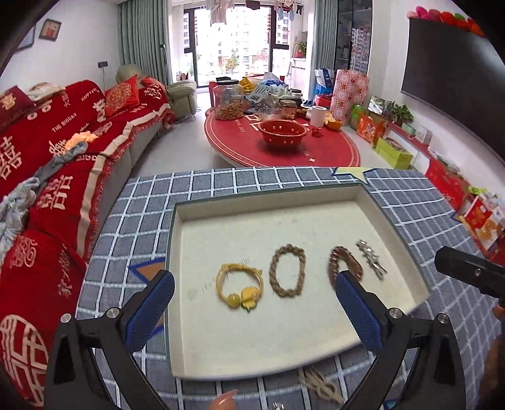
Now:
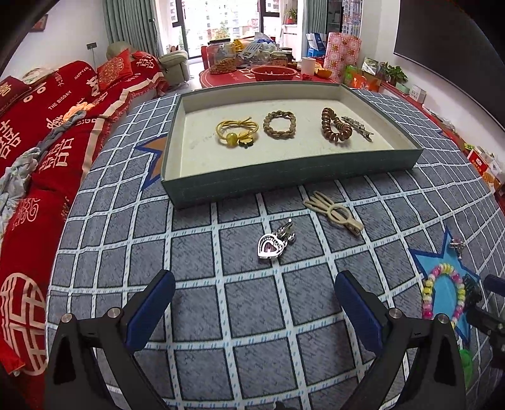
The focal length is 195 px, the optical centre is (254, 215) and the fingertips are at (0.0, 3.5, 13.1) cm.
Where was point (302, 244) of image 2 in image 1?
out of view
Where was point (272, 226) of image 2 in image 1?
[268, 401]
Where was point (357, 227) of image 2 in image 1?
[339, 402]
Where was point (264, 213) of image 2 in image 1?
[262, 389]
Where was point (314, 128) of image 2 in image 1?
[324, 271]
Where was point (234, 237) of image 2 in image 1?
[236, 407]
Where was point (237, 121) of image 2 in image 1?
[241, 265]
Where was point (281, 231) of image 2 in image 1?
[274, 406]
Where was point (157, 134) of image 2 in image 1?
[152, 254]
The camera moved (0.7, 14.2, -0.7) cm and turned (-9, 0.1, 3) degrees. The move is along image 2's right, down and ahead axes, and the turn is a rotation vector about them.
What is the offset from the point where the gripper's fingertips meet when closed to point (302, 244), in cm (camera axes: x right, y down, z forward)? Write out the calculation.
Same point in image 1: out of view, so can't triangulate
Depth ≈ 14.1 cm
Right of the camera = (x − centre x) × depth / focal length = (302 − 254) × 14.1 / 195 = 3.5 cm
Down from the camera = (y − centre y) × depth / focal length = (244 − 215) × 14.1 / 195 = 2.1 cm
From the fingertips = (right, down, depth) − fingertips = (3.5, 2.1, 14.1) − (0.0, 3.5, 13.1) = (3.5, -1.4, 1.0) cm
Would closing now pinch that exact spot? maybe
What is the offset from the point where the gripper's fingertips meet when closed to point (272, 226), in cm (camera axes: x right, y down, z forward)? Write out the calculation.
Same point in image 1: (268, 401)
Lens distortion: too large to triangulate
Depth ≈ 15.1 cm
Right of the camera = (x − centre x) × depth / focal length = (272 − 254) × 15.1 / 195 = 1.4 cm
Down from the camera = (y − centre y) × depth / focal length = (226 − 215) × 15.1 / 195 = 0.9 cm
From the fingertips = (right, down, depth) − fingertips = (1.4, 0.9, 15.1) − (0.0, 3.5, 13.1) = (1.4, -2.6, 2.0) cm
Would closing now pinch that exact spot? no
